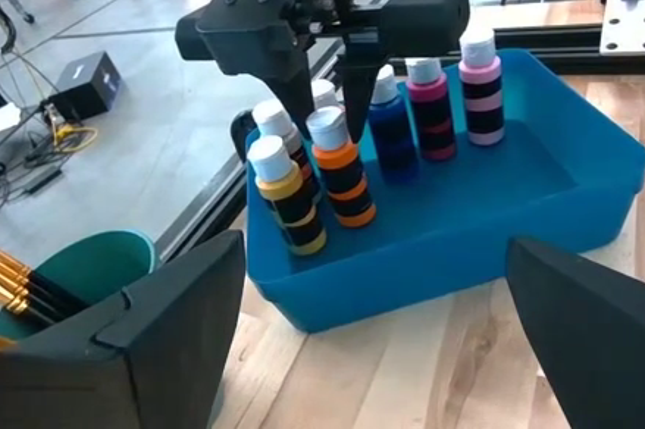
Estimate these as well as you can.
### If someone behind the camera can't find the small purple bottle at pixel column 390, row 121, should I say check to the left or right of the white cap at pixel column 268, row 156?
Right

### Using pixel coordinates with the origin at the top-left corner, does the small purple bottle at pixel column 390, row 121 have a smaller x value than the white cap at pixel column 268, row 156?
No

